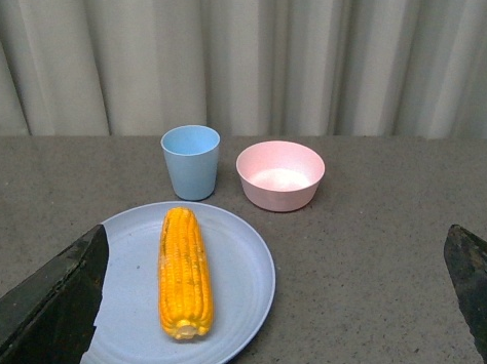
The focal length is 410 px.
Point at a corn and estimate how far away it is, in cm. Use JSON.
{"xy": [185, 273], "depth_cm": 38.6}
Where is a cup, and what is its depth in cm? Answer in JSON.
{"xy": [190, 161], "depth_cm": 51.8}
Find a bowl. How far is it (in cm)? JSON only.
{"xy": [281, 174], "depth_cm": 60.3}
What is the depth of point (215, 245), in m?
0.475
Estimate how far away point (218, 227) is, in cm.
49.1
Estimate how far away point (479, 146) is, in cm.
68.5
